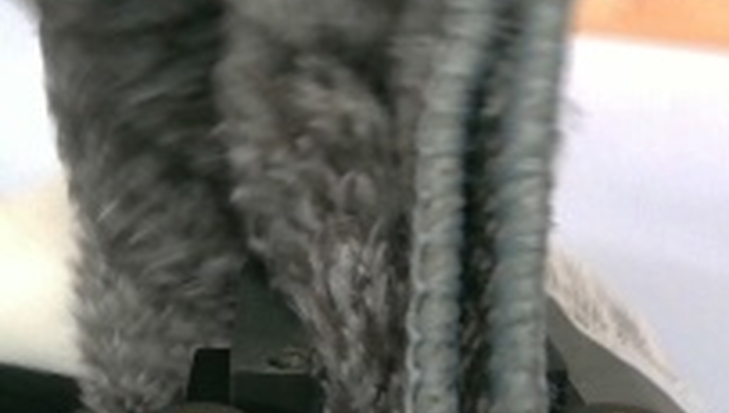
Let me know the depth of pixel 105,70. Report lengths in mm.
About 107 millimetres
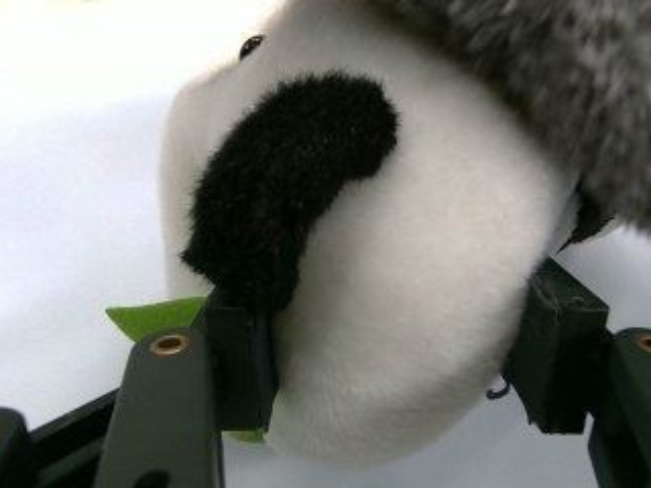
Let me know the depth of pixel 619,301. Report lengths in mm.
About 214 millimetres
